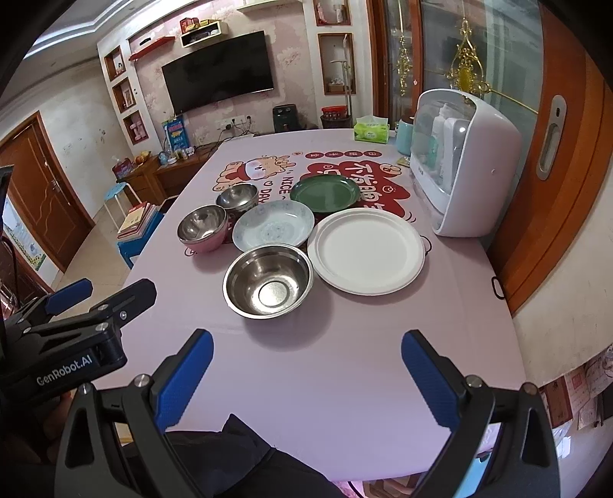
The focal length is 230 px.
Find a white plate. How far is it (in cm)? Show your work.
Position in the image: (366, 251)
Edge pixels: (307, 244), (425, 260)
Size in pixels = √((425 − 307)² + (260 − 244)²) = 119 px
Actual size ≈ 22.9 cm
Depth = focal length × actual size ÷ size in pixels = 230 × 22.9 ÷ 119 = 44.3 cm
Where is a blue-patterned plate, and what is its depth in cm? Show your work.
Position in the image: (273, 226)
Edge pixels: (234, 228), (314, 220)
Size in pixels = √((314 − 234)² + (228 − 220)²) = 80 px
Actual size ≈ 18.0 cm
Depth = focal length × actual size ÷ size in pixels = 230 × 18.0 ÷ 80 = 51.8 cm
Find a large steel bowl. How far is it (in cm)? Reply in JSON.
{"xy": [268, 281], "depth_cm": 42.9}
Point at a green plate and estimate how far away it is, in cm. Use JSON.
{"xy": [325, 192], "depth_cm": 58.6}
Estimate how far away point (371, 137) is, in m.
0.792
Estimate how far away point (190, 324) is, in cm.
38.7
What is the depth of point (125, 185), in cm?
179.7
